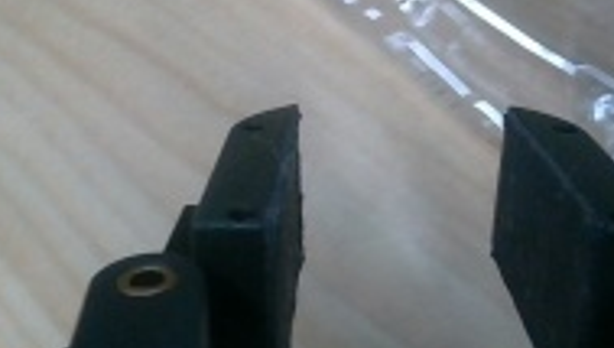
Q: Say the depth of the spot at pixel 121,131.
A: 16.0 cm
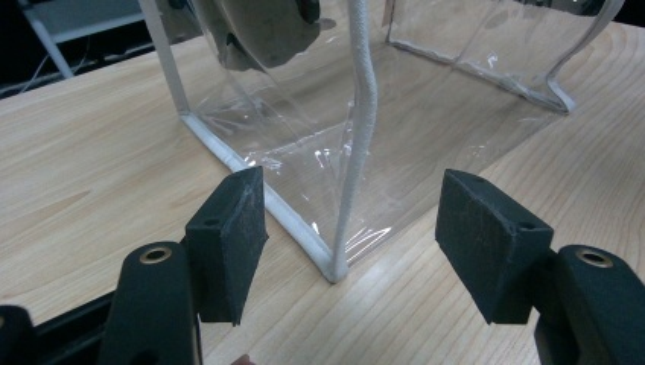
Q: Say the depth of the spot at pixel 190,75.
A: 33.8 cm
